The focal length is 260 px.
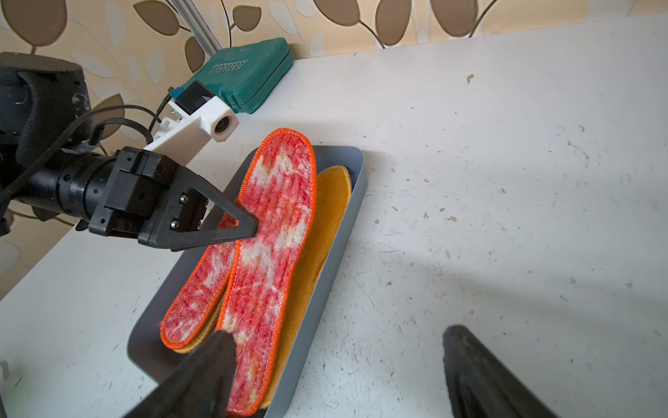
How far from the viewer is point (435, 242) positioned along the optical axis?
0.252 m

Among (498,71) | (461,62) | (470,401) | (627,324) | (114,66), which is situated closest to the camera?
(470,401)

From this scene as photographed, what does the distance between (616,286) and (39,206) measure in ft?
1.498

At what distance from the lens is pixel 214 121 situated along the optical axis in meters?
0.241

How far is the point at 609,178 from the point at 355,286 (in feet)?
0.808

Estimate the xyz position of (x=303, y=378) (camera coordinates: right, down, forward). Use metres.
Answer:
(-0.027, 0.137, 0.229)

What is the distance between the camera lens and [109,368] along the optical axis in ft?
1.016

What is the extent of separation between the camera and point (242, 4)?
593 mm

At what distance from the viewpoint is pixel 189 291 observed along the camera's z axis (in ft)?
0.967

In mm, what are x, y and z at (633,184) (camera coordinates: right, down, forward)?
(257, -20, 219)

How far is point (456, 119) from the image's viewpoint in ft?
1.078

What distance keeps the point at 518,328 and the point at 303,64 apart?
0.589 m

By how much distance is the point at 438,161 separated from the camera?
0.992ft

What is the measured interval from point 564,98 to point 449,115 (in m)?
0.121

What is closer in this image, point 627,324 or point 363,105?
point 627,324

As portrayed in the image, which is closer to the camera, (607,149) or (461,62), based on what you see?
(607,149)

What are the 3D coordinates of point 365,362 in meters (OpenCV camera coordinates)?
(0.026, 0.118, 0.218)

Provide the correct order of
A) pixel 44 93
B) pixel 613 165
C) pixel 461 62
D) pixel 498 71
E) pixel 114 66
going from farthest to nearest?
pixel 114 66 > pixel 461 62 > pixel 498 71 > pixel 613 165 > pixel 44 93

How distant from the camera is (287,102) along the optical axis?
507 mm

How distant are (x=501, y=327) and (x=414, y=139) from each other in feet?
0.715

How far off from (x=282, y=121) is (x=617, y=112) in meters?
0.445

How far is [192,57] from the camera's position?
2.334 ft

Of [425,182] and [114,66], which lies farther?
[114,66]
